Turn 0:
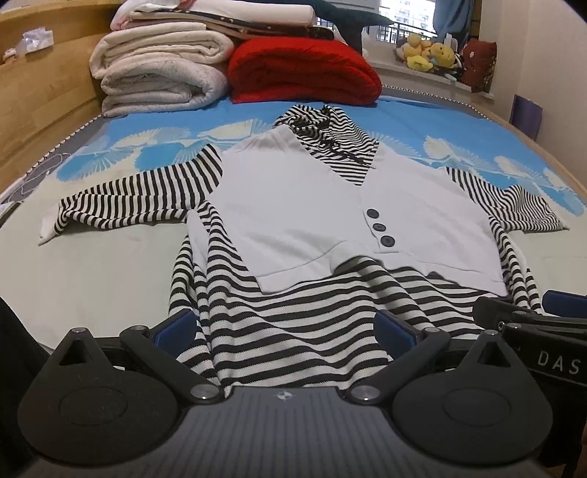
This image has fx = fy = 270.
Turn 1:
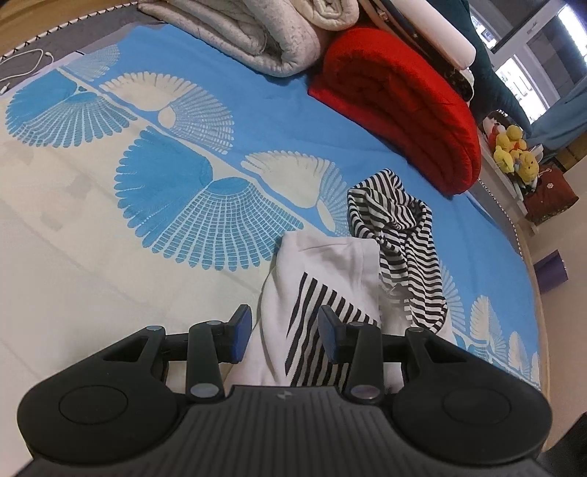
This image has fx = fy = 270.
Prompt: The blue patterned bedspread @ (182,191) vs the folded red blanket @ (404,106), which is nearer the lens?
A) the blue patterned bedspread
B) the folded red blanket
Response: A) the blue patterned bedspread

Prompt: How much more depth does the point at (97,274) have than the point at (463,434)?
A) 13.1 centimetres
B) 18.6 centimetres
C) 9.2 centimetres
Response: B) 18.6 centimetres

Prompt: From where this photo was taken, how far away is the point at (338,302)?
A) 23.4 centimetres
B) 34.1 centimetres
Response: B) 34.1 centimetres

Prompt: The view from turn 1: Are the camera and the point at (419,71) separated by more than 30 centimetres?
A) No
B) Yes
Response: B) Yes

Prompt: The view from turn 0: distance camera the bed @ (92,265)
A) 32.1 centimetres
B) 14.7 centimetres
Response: A) 32.1 centimetres

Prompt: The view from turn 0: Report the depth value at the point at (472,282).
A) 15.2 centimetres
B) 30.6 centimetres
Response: B) 30.6 centimetres

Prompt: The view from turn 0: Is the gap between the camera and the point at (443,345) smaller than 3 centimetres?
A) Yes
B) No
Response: B) No

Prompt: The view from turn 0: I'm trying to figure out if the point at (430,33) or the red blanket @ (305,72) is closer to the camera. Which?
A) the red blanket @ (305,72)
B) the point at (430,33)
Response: A) the red blanket @ (305,72)

